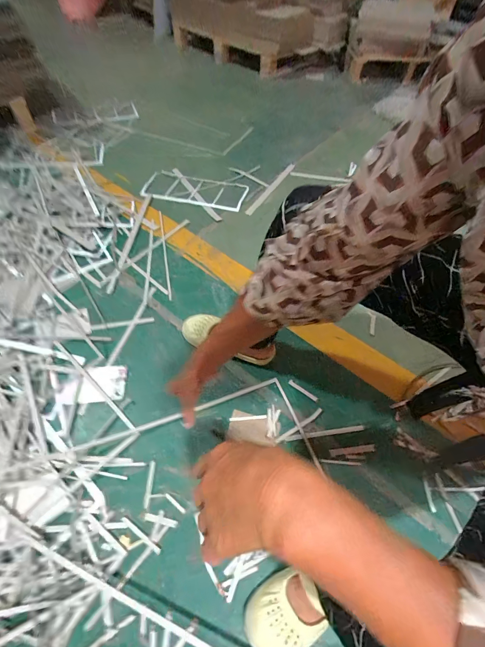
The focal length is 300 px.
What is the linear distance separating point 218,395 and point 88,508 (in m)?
0.336

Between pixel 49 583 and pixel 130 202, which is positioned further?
pixel 130 202

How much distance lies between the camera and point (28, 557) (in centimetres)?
54.1

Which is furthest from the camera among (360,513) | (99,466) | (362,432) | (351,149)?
(351,149)

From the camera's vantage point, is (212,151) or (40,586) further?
(212,151)

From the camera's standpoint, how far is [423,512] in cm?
60.4

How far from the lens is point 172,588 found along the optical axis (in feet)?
1.747

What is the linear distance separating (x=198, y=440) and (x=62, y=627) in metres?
0.359

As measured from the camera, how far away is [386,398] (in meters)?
0.738

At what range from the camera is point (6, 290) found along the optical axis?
867mm

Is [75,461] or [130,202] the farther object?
[130,202]

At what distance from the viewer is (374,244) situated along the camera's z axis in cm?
26.0

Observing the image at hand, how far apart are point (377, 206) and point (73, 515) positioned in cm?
72.5

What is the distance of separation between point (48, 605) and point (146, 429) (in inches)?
12.28

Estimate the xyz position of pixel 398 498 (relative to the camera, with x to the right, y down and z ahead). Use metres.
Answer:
(0.325, 0.363, 0.624)

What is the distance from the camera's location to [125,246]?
0.987 meters

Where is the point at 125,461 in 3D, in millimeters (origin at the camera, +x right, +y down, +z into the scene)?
(-249, 295, 640)

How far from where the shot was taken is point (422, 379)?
757 mm

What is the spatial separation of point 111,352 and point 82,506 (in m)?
0.345

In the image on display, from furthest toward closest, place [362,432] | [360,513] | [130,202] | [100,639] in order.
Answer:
[130,202], [362,432], [100,639], [360,513]

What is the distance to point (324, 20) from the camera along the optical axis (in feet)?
5.426

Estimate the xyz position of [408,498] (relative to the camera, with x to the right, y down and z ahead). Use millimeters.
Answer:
(346, 363, 623)

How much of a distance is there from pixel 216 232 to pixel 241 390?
1.994 ft
